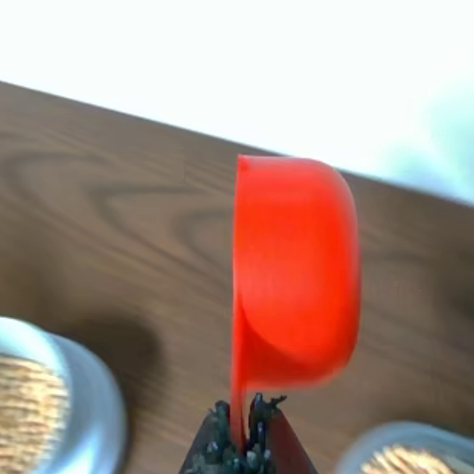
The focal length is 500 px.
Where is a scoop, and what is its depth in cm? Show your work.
Pixel: (298, 252)
Edges: (234, 301), (359, 303)
Size in the image = sqrt((359 - 234)**2 + (303 - 301)**2) = 125 px
Real size ~ 2.6 cm
Depth = focal length * real size / size in the image = 500 * 2.6 / 125 = 10.4 cm
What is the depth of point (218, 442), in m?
0.084
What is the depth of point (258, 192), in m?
0.103
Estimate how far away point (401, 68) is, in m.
0.344
